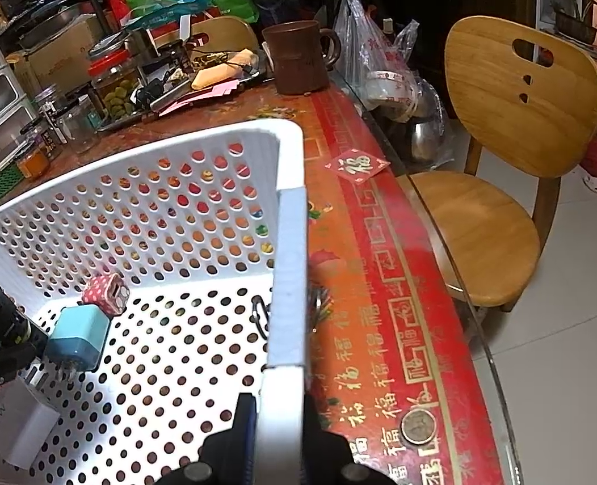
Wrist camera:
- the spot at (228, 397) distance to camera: 197 millimetres
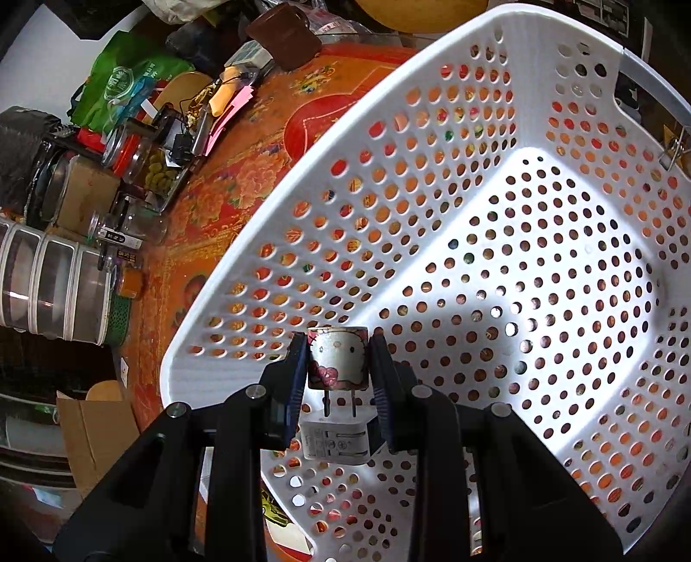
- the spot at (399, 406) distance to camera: 76 millimetres
